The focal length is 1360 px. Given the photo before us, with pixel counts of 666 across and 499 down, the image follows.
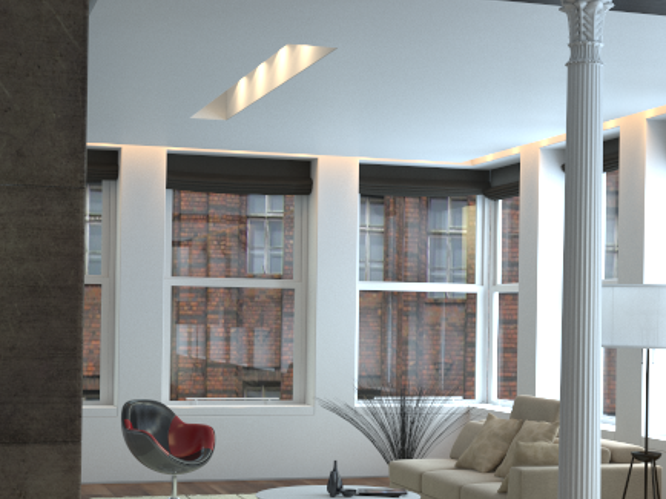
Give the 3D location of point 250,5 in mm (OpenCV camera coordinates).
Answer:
(-391, -1165, 6589)

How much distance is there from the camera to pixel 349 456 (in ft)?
41.8

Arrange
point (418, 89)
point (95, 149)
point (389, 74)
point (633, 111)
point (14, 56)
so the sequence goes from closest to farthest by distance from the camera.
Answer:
point (14, 56) < point (389, 74) < point (418, 89) < point (633, 111) < point (95, 149)

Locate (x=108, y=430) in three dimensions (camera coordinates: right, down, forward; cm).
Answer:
(-200, 161, 1212)

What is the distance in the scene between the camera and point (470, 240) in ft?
44.5

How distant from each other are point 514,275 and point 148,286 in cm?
350

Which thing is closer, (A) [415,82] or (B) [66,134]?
(B) [66,134]

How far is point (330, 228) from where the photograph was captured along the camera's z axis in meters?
12.8

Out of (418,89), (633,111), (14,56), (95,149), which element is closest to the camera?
(14,56)

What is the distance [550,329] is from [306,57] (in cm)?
443

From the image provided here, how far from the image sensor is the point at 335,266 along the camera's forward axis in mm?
12772

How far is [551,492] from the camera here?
8.40m

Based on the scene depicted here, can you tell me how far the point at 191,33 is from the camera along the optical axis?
726 centimetres

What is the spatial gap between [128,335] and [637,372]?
15.3ft

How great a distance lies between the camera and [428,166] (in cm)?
1333

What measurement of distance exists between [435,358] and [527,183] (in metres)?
2.28

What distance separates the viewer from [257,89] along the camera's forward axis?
9461mm

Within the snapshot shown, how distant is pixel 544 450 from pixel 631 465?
66 centimetres

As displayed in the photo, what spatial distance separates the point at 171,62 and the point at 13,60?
2.77 m

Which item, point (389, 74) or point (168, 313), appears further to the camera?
point (168, 313)

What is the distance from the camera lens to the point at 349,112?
9942 millimetres

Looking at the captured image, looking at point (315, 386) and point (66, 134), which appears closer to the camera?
point (66, 134)

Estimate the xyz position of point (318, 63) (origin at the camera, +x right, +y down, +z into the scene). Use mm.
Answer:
(-83, -1087, 8052)
